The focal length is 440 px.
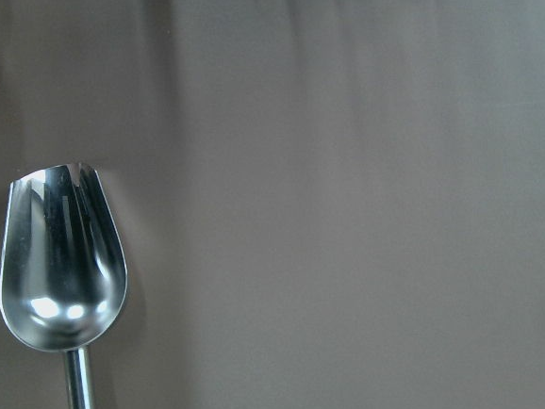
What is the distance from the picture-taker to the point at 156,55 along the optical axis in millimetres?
375

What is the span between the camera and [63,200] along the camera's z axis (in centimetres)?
35.8

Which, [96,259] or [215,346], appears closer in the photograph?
[96,259]

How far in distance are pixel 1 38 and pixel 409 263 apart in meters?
0.401

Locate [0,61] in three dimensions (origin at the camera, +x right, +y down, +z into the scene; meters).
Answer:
(-0.232, -0.122, 0.373)

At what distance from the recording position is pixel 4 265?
13.51 inches

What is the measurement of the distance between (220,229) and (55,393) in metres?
0.198

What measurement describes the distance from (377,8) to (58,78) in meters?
0.282

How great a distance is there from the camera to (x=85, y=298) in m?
0.344

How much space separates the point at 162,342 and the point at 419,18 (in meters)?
0.359

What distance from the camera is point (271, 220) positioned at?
0.377 meters

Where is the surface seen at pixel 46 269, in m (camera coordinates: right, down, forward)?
(-0.178, 0.051, 0.347)

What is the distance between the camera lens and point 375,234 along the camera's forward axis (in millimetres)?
379

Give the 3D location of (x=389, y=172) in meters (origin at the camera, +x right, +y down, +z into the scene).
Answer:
(0.102, -0.028, 0.379)

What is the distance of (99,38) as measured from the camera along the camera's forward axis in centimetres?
37.4

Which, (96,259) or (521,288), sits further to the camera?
(521,288)

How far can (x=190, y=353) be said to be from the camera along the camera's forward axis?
377 mm

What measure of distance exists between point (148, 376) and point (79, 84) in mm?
257

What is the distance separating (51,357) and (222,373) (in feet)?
0.482

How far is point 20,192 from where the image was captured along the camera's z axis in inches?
13.96
